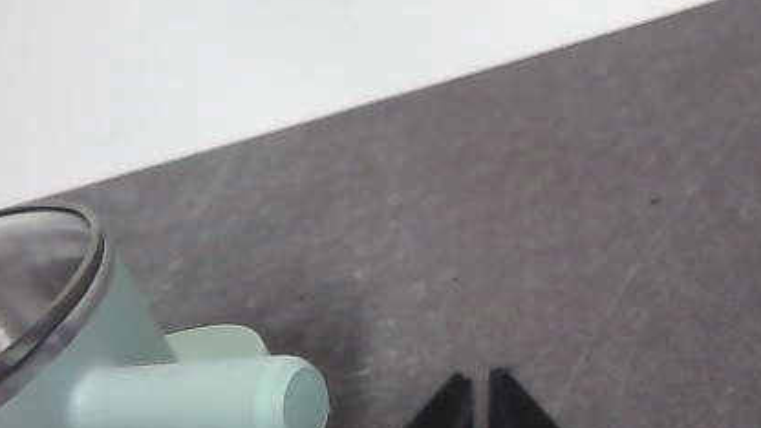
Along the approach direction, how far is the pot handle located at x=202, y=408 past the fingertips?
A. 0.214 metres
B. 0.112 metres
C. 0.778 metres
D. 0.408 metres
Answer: B
